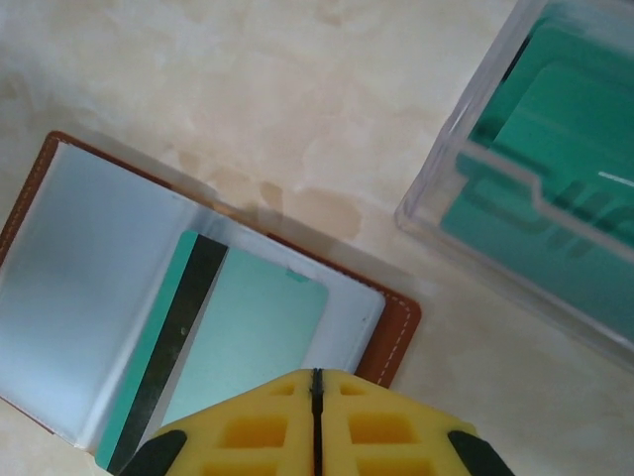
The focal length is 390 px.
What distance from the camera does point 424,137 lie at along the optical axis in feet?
0.443

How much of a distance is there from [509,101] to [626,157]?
0.093ft

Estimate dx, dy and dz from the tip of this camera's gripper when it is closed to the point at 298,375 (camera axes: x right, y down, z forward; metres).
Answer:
(-0.005, -0.006, -0.008)

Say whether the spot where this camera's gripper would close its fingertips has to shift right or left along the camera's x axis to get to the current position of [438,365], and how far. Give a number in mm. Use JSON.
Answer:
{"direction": "right", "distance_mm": 39}

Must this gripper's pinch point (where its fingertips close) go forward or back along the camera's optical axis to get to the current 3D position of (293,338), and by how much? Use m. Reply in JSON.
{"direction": "forward", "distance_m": 0.027}

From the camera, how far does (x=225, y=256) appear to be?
12.8 cm

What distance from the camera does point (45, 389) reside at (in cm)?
13.9

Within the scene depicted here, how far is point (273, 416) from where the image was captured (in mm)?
70

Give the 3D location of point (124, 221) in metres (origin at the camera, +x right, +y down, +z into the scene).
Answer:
(-0.069, -0.007, 0.139)

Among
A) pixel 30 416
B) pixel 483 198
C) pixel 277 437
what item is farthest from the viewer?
pixel 30 416

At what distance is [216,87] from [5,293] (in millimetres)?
111

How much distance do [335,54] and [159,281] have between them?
10.4 centimetres

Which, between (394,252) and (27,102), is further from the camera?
(27,102)

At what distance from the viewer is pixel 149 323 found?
0.132 m

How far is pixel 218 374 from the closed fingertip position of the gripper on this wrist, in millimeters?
45

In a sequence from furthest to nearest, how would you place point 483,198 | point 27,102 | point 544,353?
point 27,102 → point 544,353 → point 483,198

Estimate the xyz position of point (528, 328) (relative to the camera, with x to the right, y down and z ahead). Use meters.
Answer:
(0.067, 0.028, 0.123)

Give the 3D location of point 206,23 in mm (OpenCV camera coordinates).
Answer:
(-45, -88, 155)

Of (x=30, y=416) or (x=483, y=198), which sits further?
(x=30, y=416)

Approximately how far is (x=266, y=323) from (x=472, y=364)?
0.221ft

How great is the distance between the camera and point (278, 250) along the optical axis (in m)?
0.124

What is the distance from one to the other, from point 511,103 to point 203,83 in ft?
0.371

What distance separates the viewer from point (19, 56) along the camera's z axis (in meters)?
0.171

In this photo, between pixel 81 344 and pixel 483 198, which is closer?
pixel 483 198

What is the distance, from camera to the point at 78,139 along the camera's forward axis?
161 mm

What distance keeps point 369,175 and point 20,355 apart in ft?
0.469

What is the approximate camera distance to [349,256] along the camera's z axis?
136 millimetres
